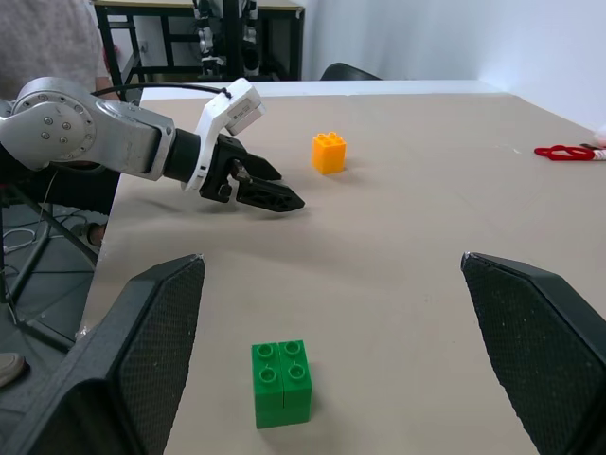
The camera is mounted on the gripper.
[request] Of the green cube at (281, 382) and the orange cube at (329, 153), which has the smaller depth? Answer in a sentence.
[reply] Of the green cube at (281, 382) and the orange cube at (329, 153), the shallower in depth is the green cube.
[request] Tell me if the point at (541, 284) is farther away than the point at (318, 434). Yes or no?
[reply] No
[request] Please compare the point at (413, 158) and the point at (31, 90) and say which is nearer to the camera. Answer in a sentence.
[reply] The nearer to the camera, of the point at (413, 158) and the point at (31, 90), is the point at (31, 90).
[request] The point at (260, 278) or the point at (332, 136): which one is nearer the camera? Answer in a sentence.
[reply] Between the point at (260, 278) and the point at (332, 136), the one more in the foreground is the point at (260, 278).
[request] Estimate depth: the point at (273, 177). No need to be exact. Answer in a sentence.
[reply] The depth of the point at (273, 177) is 0.41m.
